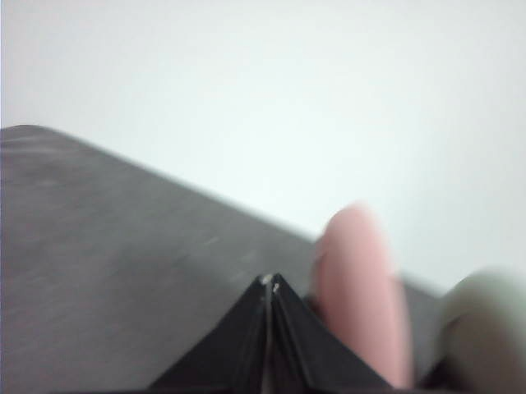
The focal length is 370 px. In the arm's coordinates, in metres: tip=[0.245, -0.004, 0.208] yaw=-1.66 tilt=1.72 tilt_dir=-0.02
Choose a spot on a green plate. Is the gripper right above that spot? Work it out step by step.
Green plate: at (485, 329)
Going straight down, the gripper lands: below the image
Offset right in the image ≈ 0.223 m
Offset up in the image ≈ 0.186 m
Image right, in the arm's axes = (cos(yaw), sin(yaw)) = (cos(-1.66), sin(-1.66)) = (-0.089, -0.996)
Image up, in the arm's axes = (-sin(yaw), cos(yaw)) = (0.996, -0.089)
Move = offset right × image right + offset up × image up = 0.223 × (-0.089, -0.996) + 0.186 × (0.996, -0.089) = (0.165, -0.239) m
New position = tip + move = (0.245, -0.004) + (0.165, -0.239) = (0.410, -0.243) m
Length of the move = √(0.165² + (-0.239)²) = 0.290 m
Lined up (within 0.02 m)? 0.290 ≥ 0.02, so no
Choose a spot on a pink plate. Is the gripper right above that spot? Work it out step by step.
Pink plate: at (357, 296)
Going straight down, the gripper lands: below the image
Offset right in the image ≈ 0.077 m
Offset up in the image ≈ 0.115 m
Image right, in the arm's axes = (cos(yaw), sin(yaw)) = (cos(-1.66), sin(-1.66)) = (-0.089, -0.996)
Image up, in the arm's axes = (-sin(yaw), cos(yaw)) = (0.996, -0.089)
Move = offset right × image right + offset up × image up = 0.077 × (-0.089, -0.996) + 0.115 × (0.996, -0.089) = (0.108, -0.087) m
New position = tip + move = (0.245, -0.004) + (0.108, -0.087) = (0.353, -0.091) m
Length of the move = √(0.108² + (-0.087)²) = 0.139 m
Lined up (within 0.02 m)? 0.139 ≥ 0.02, so no
